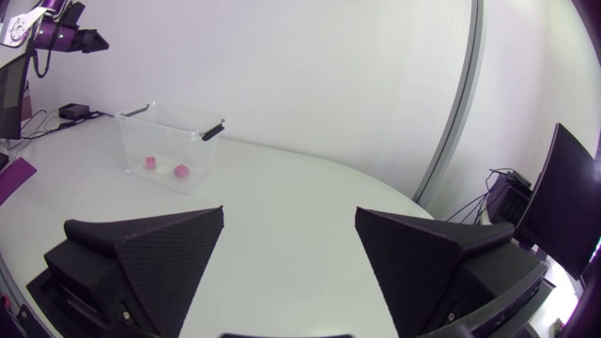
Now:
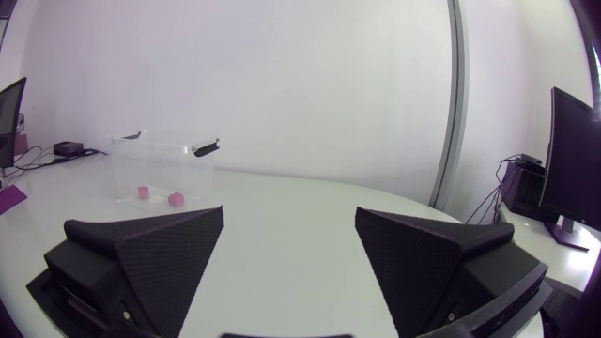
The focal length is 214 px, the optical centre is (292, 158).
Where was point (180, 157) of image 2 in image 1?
[188, 141]
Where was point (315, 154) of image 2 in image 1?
[314, 132]
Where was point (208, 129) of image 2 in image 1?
[214, 98]
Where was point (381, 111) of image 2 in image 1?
[384, 100]
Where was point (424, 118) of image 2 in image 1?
[425, 114]
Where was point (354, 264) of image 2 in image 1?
[331, 248]
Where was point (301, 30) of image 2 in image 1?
[316, 11]
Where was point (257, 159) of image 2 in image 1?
[259, 131]
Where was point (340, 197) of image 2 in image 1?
[331, 179]
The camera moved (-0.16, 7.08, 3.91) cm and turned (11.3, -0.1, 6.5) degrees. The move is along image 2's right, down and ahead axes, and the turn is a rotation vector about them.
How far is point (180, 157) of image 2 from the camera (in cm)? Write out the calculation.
In image 1: (188, 141)
Lens distortion: too large to triangulate
Depth by eye ≈ 36.0 cm
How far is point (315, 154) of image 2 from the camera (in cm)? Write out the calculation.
In image 1: (314, 132)
Lens distortion: small
Without the rotation = (314, 132) rotated by (-11.3, 0.1, -6.5) degrees = (314, 172)
Shift in y = 172 − 154 = 18 px
Pixels from centre = 172 − 158 = 14 px
Depth = (focal length × move down − pixels from centre × move ahead) / shift = (214 × 7.08 − 14 × 3.91) / 18 = (1515.12 − 54.74) / 18 = 1460.38 / 18 = 81.1 cm
